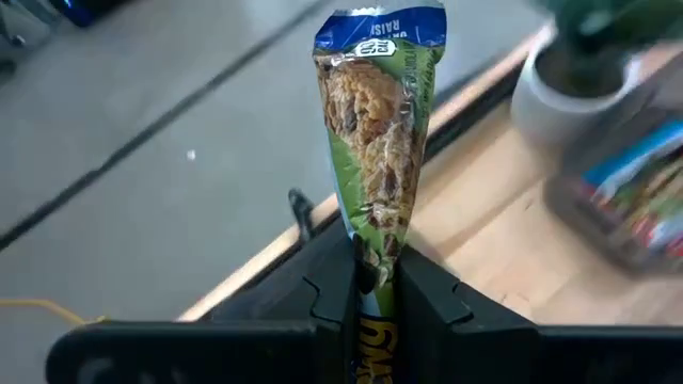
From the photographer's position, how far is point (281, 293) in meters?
0.33

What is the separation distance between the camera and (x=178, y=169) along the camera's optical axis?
5.368 feet

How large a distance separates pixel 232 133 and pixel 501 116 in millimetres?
1450

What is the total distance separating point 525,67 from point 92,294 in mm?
1769

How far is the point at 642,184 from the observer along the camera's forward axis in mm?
331

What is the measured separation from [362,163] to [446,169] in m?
0.34

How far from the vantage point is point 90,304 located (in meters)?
1.44

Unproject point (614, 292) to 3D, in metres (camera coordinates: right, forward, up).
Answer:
(0.258, 0.327, -0.093)

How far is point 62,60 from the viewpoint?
7.084 ft

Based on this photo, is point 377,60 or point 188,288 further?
point 188,288

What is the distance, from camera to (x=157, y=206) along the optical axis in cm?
157.1

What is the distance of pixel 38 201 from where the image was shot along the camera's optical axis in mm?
1719

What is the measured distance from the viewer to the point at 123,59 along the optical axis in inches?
80.29

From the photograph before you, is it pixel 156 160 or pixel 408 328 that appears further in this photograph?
pixel 156 160

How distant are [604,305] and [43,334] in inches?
75.91

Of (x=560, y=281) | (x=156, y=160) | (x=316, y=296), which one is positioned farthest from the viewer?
(x=156, y=160)

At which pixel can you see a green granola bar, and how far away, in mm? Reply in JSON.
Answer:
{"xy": [379, 139], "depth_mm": 91}

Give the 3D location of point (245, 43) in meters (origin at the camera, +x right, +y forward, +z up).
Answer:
(-0.540, 1.890, 0.836)
